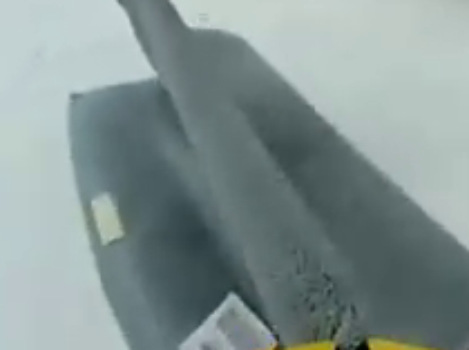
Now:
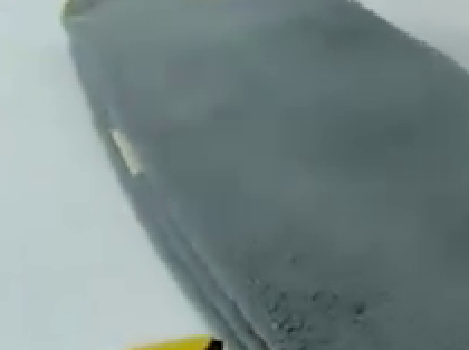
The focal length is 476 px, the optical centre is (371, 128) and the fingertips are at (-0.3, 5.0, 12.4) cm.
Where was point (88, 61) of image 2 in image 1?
[82, 141]
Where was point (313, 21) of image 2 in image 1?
[276, 125]
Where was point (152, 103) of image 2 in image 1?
[132, 192]
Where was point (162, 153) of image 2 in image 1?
[134, 235]
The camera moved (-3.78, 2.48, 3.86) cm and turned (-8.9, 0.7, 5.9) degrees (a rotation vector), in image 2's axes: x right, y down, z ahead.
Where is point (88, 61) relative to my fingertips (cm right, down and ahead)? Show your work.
Same point in image 1: (82, 141)
Lens distortion: too large to triangulate
Depth by eye ≈ 27.6 cm
Right of the camera ≈ -19.0 cm
Down from the camera ≈ -4.5 cm
Offset = (right, down, depth) − fingertips = (-19.0, -4.5, 27.6) − (-0.3, 5.0, 12.4) = (-18.7, -9.5, 15.2) cm
Between the fingers? no
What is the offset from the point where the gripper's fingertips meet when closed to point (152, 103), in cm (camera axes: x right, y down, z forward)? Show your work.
Same point in image 1: (132, 192)
Lens distortion: too large to triangulate
Depth by eye ≈ 24.4 cm
Right of the camera ≈ -12.2 cm
Down from the camera ≈ -1.4 cm
Offset = (right, down, depth) − fingertips = (-12.2, -1.4, 24.4) − (-0.3, 5.0, 12.4) = (-11.9, -6.4, 12.0) cm
Between the fingers? no
